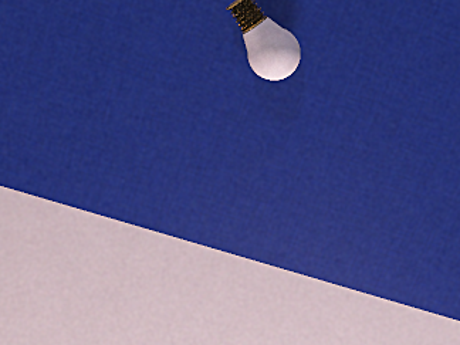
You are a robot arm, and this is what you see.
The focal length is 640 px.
Prompt: Relative to the gripper's current aim, how far over and up or down is the surface at (14, 338)?
A) right 0.17 meters and up 0.20 meters B) left 0.17 meters and up 0.20 meters C) right 0.17 meters and down 0.20 meters D) left 0.17 meters and down 0.20 meters
Response: D

Prompt: How much does the wrist need to advance for the fingertips to be even with the bulb located at (266, 41)?
A) 0.54 meters B) 1.17 meters C) 2.52 meters D) 0.25 meters
Response: D

Prompt: Along the approach axis only, how far from the fingertips to the surface at (14, 338)?
A) 0.27 meters B) 0.41 meters C) 0.11 meters D) 0.17 meters
Response: A

